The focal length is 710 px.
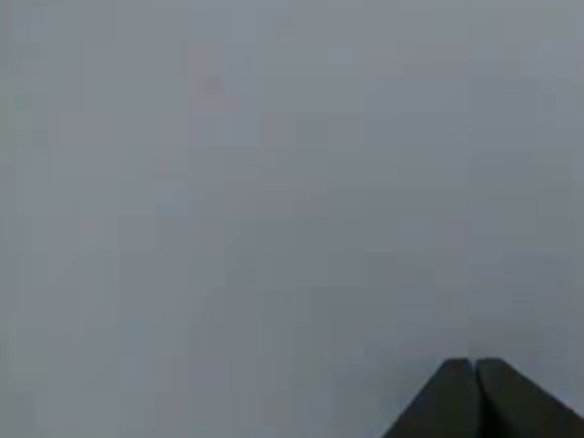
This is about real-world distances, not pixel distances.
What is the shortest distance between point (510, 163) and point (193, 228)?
55mm

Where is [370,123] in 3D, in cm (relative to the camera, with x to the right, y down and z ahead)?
(1.4, -1.6, 12.0)

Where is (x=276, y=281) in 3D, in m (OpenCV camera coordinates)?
(-0.002, 0.011, 0.124)

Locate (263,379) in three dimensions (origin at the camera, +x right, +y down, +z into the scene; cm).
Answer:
(-0.5, 2.8, 12.5)

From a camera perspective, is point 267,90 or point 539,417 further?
point 267,90

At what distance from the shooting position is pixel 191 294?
127 mm

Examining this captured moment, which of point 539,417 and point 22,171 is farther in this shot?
point 22,171

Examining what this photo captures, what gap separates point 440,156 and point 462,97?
10mm

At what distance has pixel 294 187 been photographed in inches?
4.80

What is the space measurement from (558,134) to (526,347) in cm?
3.6

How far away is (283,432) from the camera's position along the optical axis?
0.410ft

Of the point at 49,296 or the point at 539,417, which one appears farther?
the point at 49,296

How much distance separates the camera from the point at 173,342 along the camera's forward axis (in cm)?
12.8

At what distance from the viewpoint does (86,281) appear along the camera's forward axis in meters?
0.128

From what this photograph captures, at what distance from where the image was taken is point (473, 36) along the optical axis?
0.116m

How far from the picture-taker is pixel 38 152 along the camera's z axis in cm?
12.6

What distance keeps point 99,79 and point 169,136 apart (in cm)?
1.4

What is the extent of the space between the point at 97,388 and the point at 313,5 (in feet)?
0.247

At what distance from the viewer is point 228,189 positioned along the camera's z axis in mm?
124

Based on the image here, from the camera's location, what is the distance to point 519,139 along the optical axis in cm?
11.6

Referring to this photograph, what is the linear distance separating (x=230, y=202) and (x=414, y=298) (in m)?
0.035
